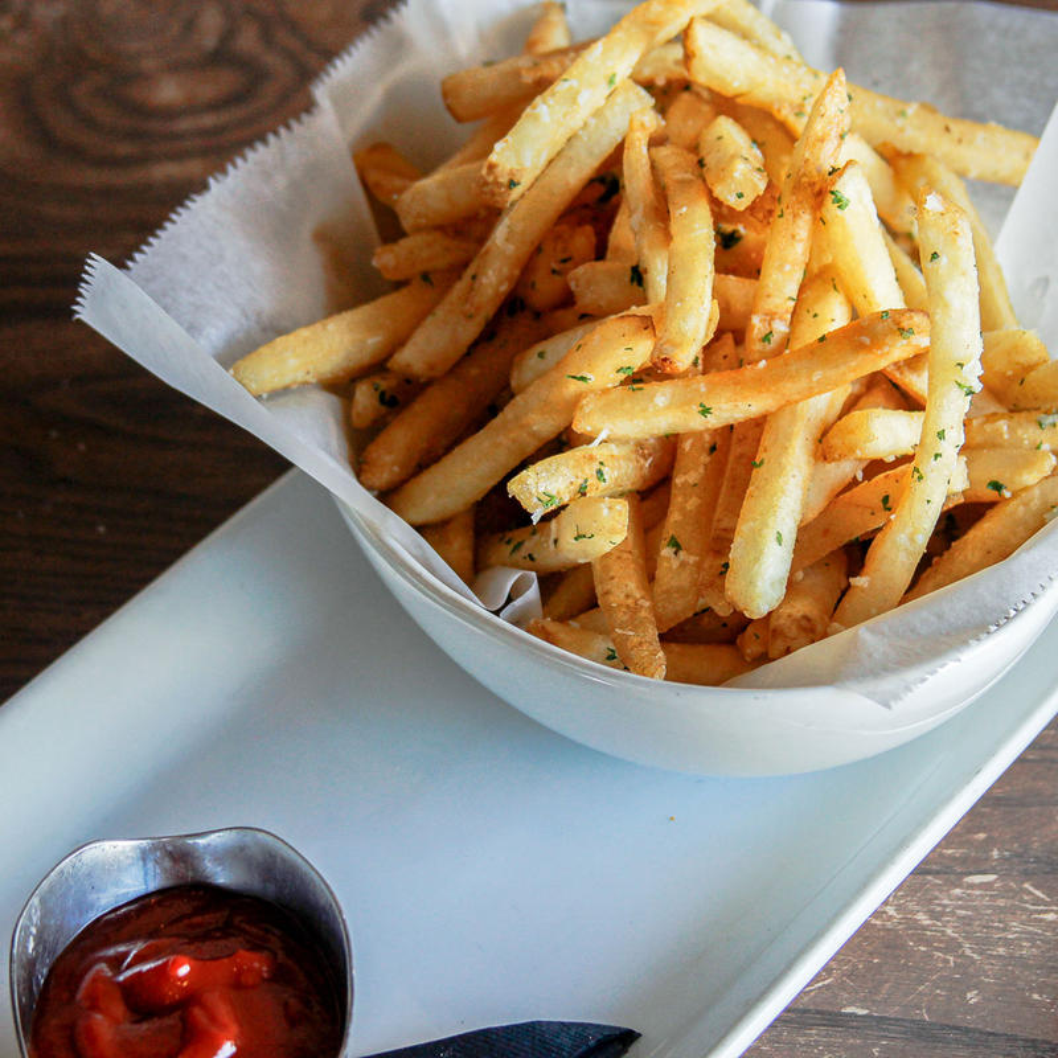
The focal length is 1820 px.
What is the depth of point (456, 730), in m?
0.402
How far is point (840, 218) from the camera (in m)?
0.355
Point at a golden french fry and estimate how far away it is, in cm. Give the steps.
Location: (938, 418)
Edges: (890, 609), (966, 216)
Apparent size = √((966 - 890)² + (609 - 216)²) = 400 px
Actual size ≈ 7.5 cm
Distance from the camera = focal length · actual size / apparent size = 1820 · 7.5 / 400 = 34.1 cm
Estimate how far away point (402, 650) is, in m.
0.420
